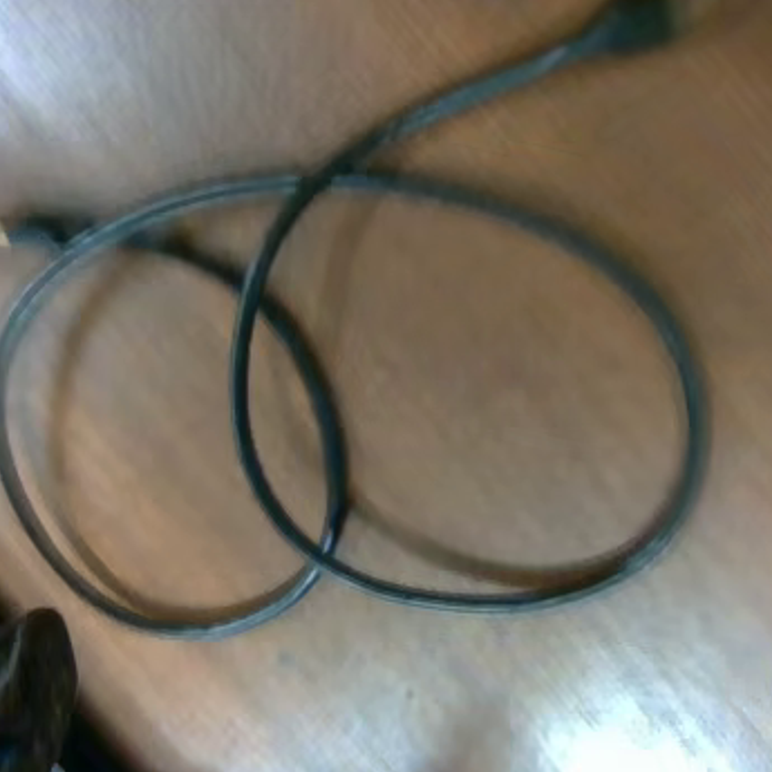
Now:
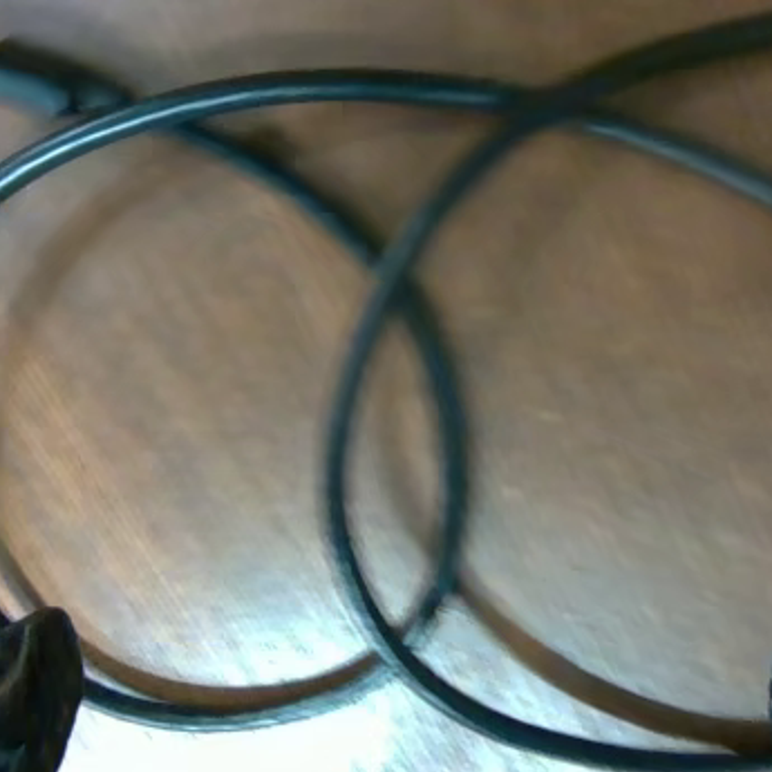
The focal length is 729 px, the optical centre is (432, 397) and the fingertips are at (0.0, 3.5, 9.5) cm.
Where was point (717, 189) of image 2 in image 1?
[445, 211]
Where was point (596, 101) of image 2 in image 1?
[352, 165]
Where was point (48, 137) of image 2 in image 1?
[51, 263]
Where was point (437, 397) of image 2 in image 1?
[305, 375]
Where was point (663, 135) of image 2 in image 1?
[403, 181]
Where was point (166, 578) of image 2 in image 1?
[174, 534]
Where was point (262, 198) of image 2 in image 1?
[182, 272]
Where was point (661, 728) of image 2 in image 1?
[507, 580]
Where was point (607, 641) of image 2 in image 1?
[458, 526]
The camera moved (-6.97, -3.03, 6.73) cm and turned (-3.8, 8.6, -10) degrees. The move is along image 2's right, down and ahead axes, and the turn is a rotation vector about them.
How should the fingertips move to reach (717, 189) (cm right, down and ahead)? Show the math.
In image 1: (445, 211)
Lens distortion: small
Corrected for the turn = (445, 211) rotated by (3.8, -8.6, 10) degrees = (372, 153)
Shift in x = 372 − 717 = -345 px
Pixels from centre = 372 − 432 = -60 px
Depth = (focal length × move right − pixels from centre × move ahead) ÷ shift = (729 × (-6.97) − (-60) × 6.73) ÷ (-345) = (-5081.13 − (-403.8)) ÷ (-345) = -4677.33 ÷ (-345) = 13.6 cm
Right of the camera = (x − centre x) × depth ÷ focal length = (717 − 432) × 13.6 ÷ 729 = 5.3 cm
Down from the camera = (y − centre y) × depth ÷ focal length = (189 − 397) × 13.6 ÷ 729 = -3.9 cm
Offset = (right, down, depth) − fingertips = (5.3, -3.9, 13.6) − (0.0, 3.5, 9.5) = (5.3, -7.4, 4.1) cm
Between the fingers? no
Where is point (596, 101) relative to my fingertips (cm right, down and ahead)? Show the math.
In image 1: (352, 165)
Lens distortion: small
Corrected for the turn = (352, 165) rotated by (3.8, -8.6, 10) degrees = (284, 83)
Shift in x = 284 − 596 = -312 px
Pixels from centre = 284 − 432 = -148 px
Depth = (focal length × move right − pixels from centre × move ahead) ÷ shift = (729 × (-6.97) − (-148) × 6.73) ÷ (-312) = (-5081.13 − (-996.04)) ÷ (-312) = -4085.09 ÷ (-312) = 13.1 cm
Right of the camera = (x − centre x) × depth ÷ focal length = (596 − 432) × 13.1 ÷ 729 = 2.9 cm
Down from the camera = (y − centre y) × depth ÷ focal length = (101 − 397) × 13.1 ÷ 729 = -5.3 cm
Offset = (right, down, depth) − fingertips = (2.9, -5.3, 13.1) − (0.0, 3.5, 9.5) = (2.9, -8.8, 3.6) cm
Between the fingers? no
